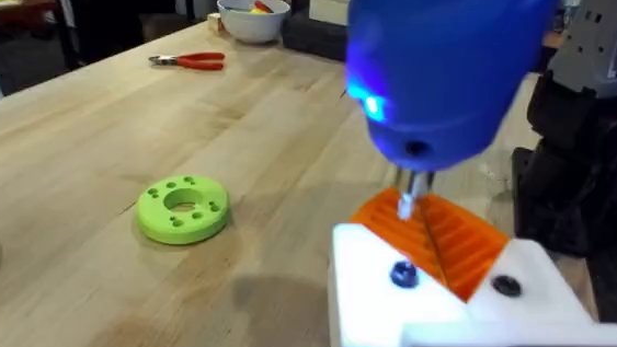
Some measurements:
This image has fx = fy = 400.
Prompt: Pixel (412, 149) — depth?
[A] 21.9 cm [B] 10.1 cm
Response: [B]

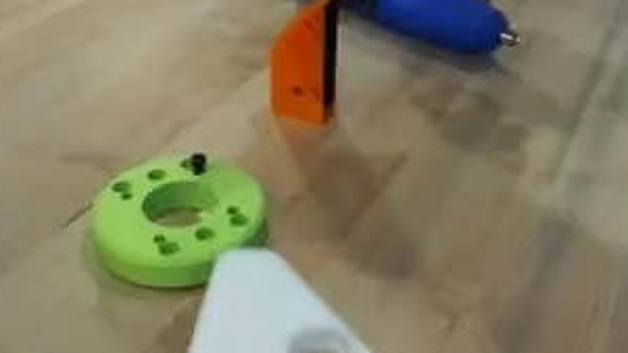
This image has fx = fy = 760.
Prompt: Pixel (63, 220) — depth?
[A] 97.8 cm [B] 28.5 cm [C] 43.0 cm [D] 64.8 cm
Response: [C]

